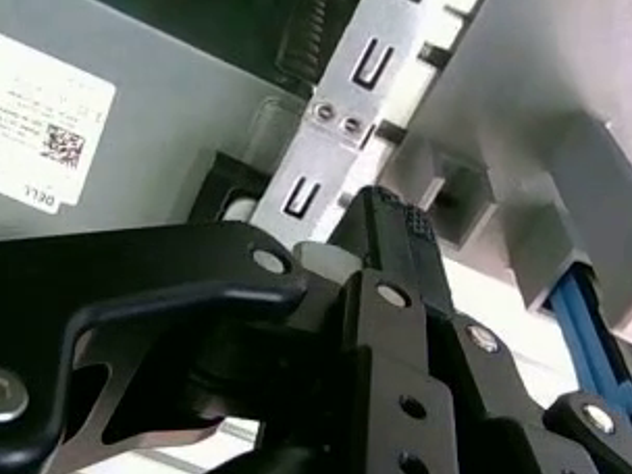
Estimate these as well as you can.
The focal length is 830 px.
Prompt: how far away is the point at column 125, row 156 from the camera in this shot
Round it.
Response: About 22 cm.

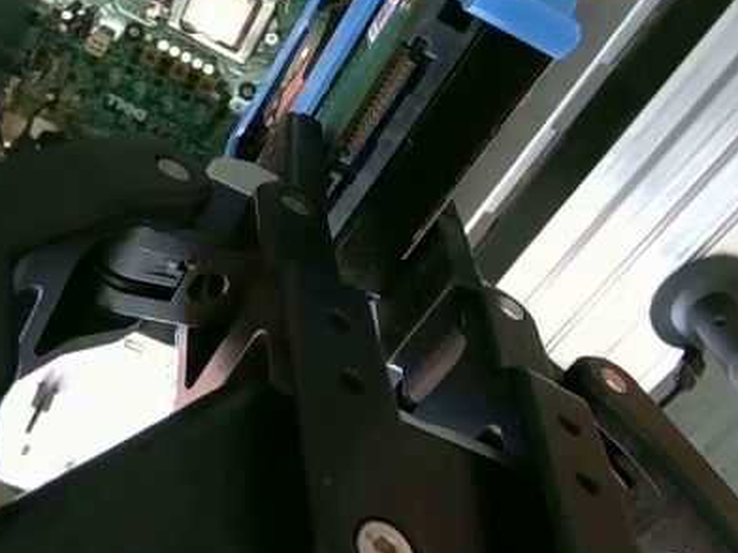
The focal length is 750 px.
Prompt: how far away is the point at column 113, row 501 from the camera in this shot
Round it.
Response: About 6 cm.

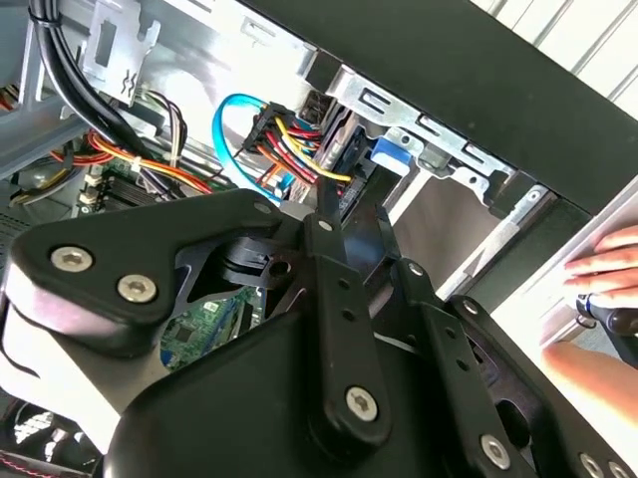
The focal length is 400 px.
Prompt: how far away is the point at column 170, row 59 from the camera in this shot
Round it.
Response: About 30 cm.

